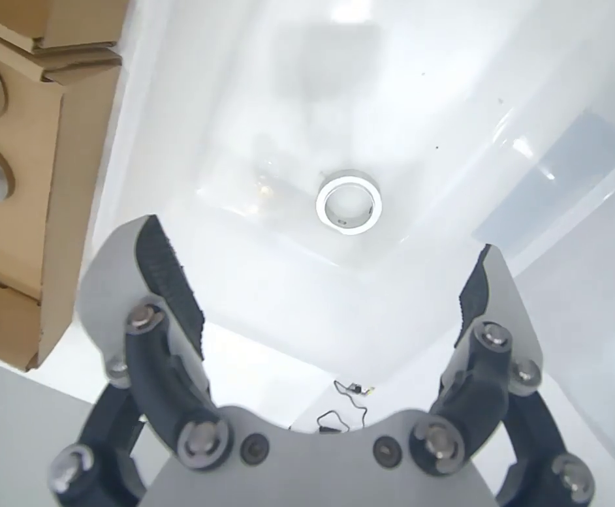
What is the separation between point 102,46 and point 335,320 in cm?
24.3

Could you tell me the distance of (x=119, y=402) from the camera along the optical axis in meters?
0.075

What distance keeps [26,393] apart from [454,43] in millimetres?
945

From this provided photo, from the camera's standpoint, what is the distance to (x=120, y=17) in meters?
0.176

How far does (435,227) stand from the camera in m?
0.243

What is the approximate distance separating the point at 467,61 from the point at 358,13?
0.073m

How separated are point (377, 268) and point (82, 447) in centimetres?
23.7

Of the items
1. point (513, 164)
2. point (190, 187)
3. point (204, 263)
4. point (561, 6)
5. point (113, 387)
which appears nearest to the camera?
point (113, 387)

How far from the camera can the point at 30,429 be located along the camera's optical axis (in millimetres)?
631

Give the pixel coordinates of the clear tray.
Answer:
[435,46]

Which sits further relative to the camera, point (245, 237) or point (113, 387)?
point (245, 237)

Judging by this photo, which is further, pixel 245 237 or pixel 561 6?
pixel 245 237

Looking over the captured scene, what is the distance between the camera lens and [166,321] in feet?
0.268

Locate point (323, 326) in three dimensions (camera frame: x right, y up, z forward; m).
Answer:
(0.012, -0.055, 0.238)

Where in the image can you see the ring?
[348,207]

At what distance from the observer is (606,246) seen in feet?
0.741

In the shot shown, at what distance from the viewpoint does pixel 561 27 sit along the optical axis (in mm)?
157

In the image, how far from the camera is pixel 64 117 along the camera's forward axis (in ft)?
0.546

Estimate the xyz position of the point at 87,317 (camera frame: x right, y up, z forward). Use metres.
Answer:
(-0.057, -0.017, 0.082)
